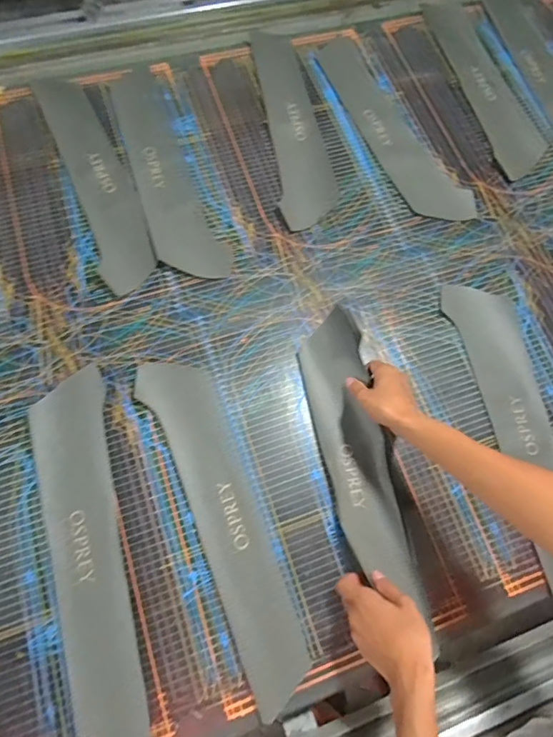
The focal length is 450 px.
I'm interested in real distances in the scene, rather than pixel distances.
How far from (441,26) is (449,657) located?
1132 millimetres

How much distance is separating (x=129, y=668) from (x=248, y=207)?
2.240ft

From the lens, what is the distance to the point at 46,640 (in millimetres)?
552

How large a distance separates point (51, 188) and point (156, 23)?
42.8 centimetres

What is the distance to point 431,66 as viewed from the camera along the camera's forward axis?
90.1 centimetres

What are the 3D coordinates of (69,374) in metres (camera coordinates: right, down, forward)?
(-0.301, 0.009, 0.661)

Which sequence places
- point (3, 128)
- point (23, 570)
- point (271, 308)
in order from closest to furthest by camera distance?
point (23, 570)
point (271, 308)
point (3, 128)

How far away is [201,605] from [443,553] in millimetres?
327

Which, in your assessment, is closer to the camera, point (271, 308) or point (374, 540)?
point (374, 540)

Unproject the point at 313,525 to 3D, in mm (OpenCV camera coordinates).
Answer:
(50, 213, 613)

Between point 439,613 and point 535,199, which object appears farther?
point 535,199

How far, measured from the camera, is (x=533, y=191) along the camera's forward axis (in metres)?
0.828

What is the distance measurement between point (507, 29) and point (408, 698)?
3.887 ft

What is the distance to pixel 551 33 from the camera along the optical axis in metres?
0.959

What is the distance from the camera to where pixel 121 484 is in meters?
0.615

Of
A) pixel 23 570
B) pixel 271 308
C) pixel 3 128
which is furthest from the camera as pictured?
pixel 3 128

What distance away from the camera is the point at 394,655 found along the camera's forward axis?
46.6 cm

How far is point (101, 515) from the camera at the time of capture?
1.971 feet

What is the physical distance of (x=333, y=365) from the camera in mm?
663

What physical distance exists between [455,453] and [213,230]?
0.507 metres

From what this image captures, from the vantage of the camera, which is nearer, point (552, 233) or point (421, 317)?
point (421, 317)

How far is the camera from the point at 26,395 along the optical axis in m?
0.647

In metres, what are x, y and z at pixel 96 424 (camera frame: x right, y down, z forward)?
(-0.251, 0.078, 0.632)
